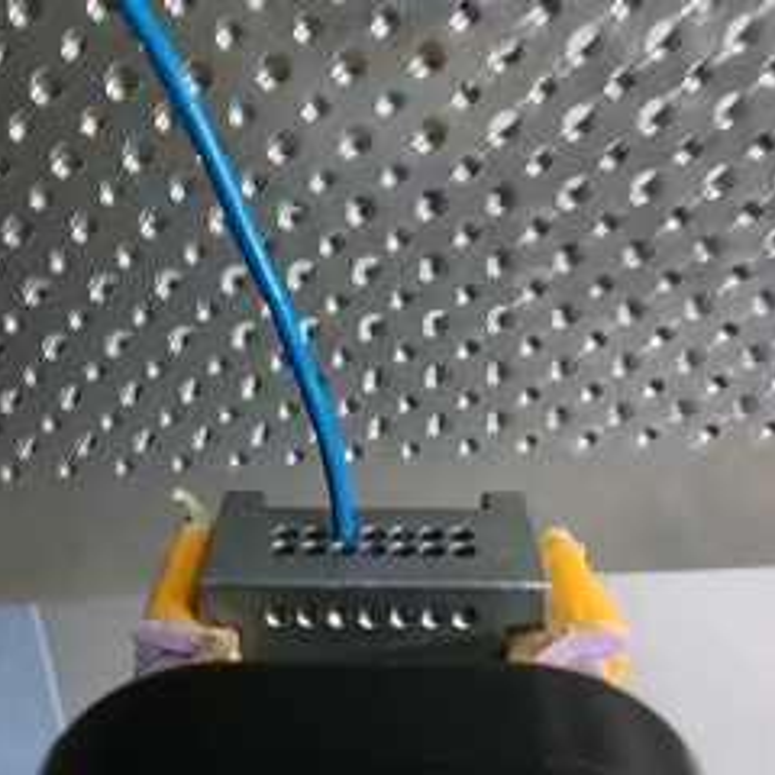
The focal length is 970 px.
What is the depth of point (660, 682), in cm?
41.8
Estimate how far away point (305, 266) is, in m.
0.29
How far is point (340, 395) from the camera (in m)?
0.32
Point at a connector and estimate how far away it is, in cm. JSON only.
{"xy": [369, 560], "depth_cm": 12.0}
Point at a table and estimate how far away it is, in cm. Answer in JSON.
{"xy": [721, 243], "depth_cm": 28.6}
